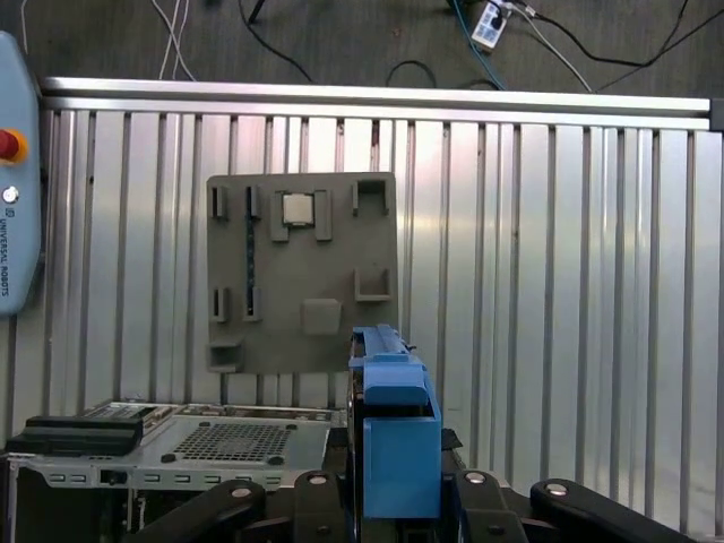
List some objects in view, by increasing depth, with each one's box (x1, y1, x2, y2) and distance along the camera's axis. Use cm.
- silver square chip: [283, 193, 314, 226], 48.4 cm
- white power strip: [471, 0, 510, 52], 133.9 cm

